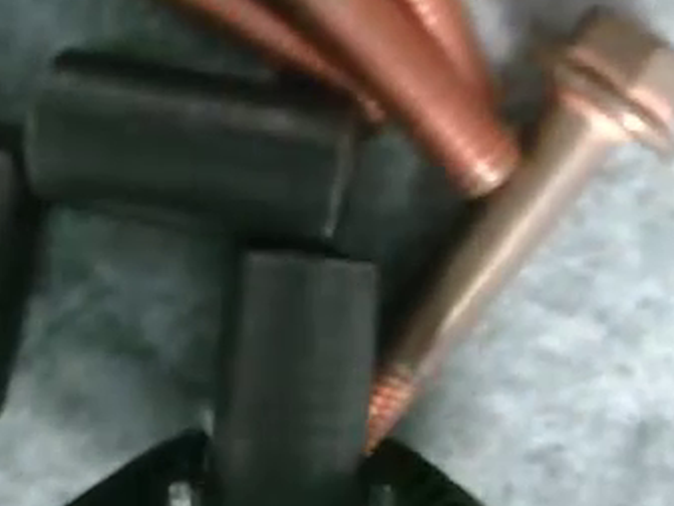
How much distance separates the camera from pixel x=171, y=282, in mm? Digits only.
113
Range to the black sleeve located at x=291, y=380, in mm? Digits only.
95
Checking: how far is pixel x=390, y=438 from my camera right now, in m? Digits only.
0.119
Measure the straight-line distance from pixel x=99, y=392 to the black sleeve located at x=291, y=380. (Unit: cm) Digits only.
3.4
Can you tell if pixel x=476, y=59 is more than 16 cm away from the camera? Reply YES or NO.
NO
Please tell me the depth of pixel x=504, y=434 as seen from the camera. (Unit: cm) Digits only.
12.0
